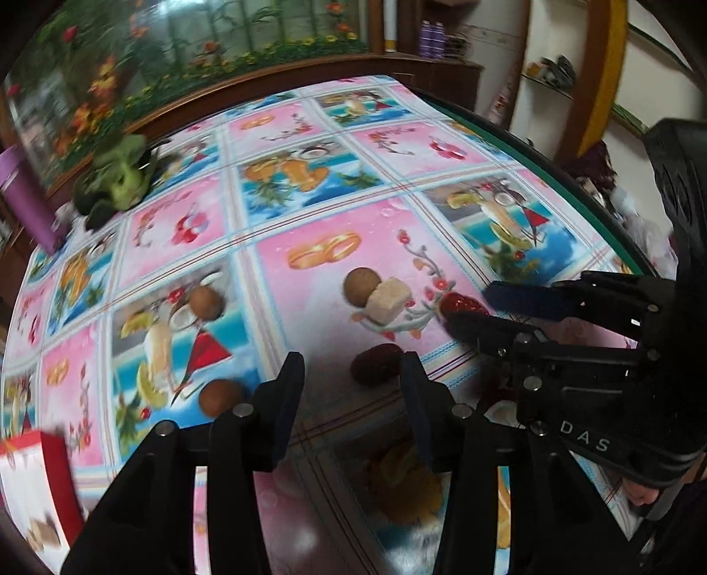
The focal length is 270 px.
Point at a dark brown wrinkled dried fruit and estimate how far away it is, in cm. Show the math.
Location: (374, 366)
Edges: (352, 377), (403, 353)
Span in pixels = √((403 − 352)² + (377 − 353)²) = 56 px
Actual span ≈ 2.9 cm
Distance = focal length × actual span ÷ span in pixels = 270 × 2.9 ÷ 56 = 14.0 cm
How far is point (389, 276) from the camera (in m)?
0.175
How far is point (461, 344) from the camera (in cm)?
14.6
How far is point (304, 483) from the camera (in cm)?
10.7
